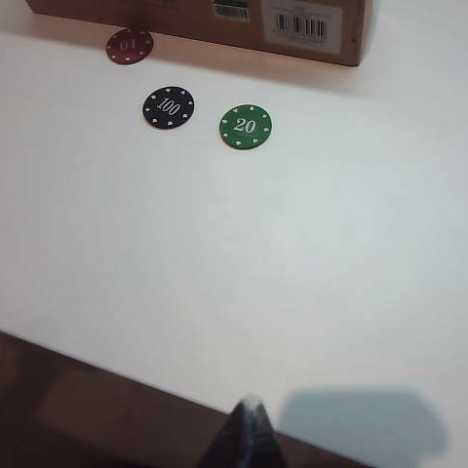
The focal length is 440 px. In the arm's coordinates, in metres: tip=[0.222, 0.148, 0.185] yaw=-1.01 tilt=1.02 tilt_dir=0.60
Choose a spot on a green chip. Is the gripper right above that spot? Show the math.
Green chip: pixel (245, 127)
Spot straight below the gripper: (296, 438)
Error right in the image ≈ -0.040 m
Error up in the image ≈ 0.206 m
Image right, in the arm's axes = (cos(yaw), sin(yaw)) = (cos(-1.01), sin(-1.01)) = (0.532, -0.847)
Image up, in the arm's axes = (-sin(yaw), cos(yaw)) = (0.847, 0.532)
Move = error right × image right + error up × image up = -0.040 × (0.532, -0.847) + 0.206 × (0.847, 0.532) = (0.153, 0.143) m
Target = tip + move = (0.222, 0.148) + (0.153, 0.143) = (0.375, 0.291) m
Length of the move = √(0.153² + 0.143²) = 0.209 m
Lined up (within 0.02 m)? 0.209 ≥ 0.02, so no
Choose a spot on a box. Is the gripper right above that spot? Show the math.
Box: pixel (317, 29)
Spot straight below the gripper: (296, 438)
Error right in the image ≈ 0.014 m
Error up in the image ≈ 0.269 m
Image right, in the arm's axes = (cos(yaw), sin(yaw)) = (cos(-1.01), sin(-1.01)) = (0.532, -0.847)
Image up, in the arm's axes = (-sin(yaw), cos(yaw)) = (0.847, 0.532)
Move = error right × image right + error up × image up = 0.014 × (0.532, -0.847) + 0.269 × (0.847, 0.532) = (0.235, 0.131) m
Target = tip + move = (0.222, 0.148) + (0.235, 0.131) = (0.457, 0.279) m
Length of the move = √(0.235² + 0.131²) = 0.269 m
Lined up (within 0.02 m)? 0.269 ≥ 0.02, so no
